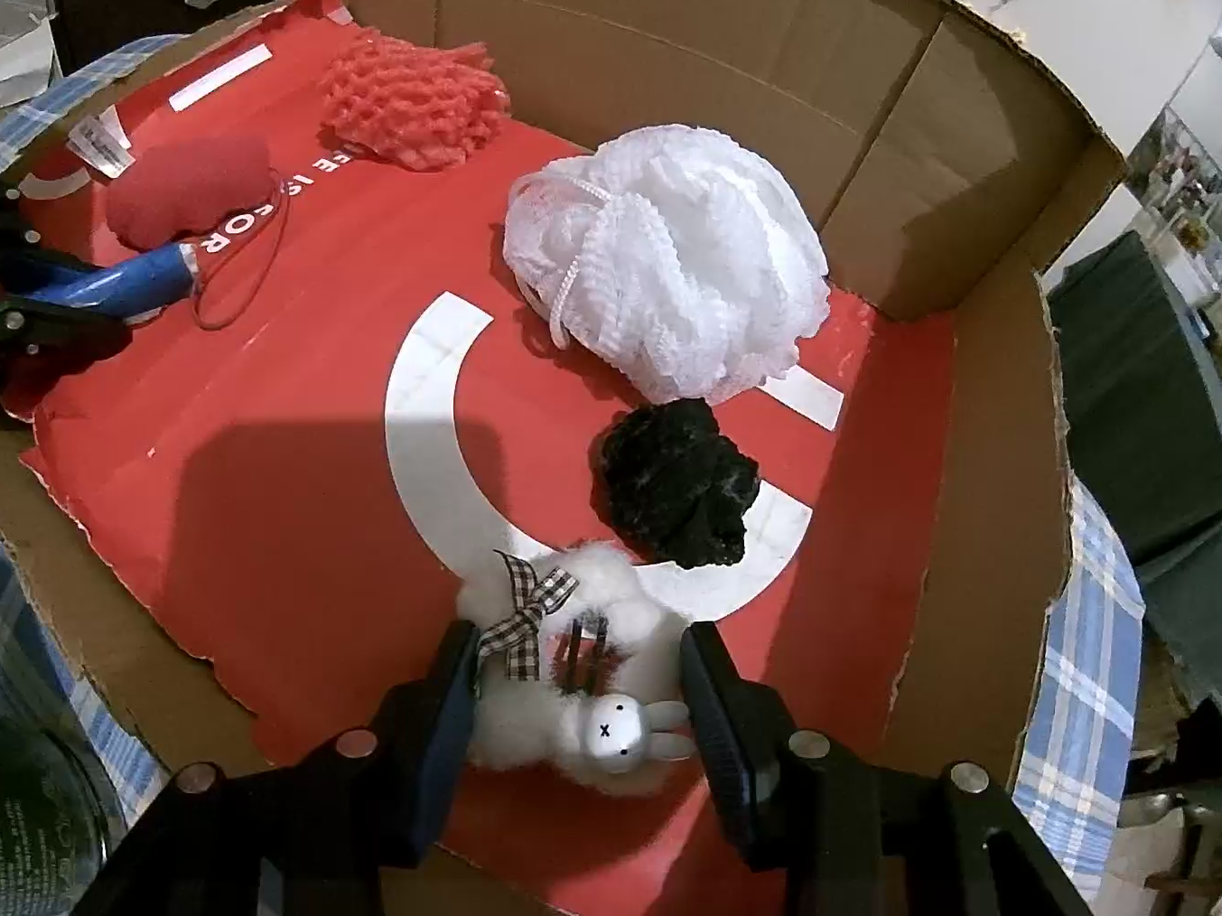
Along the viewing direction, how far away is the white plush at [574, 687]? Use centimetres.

11.1

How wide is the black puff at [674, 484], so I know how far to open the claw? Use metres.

0.046

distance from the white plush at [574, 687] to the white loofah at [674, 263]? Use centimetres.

10.3

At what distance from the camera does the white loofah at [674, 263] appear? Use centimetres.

13.0

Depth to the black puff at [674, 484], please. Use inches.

5.1

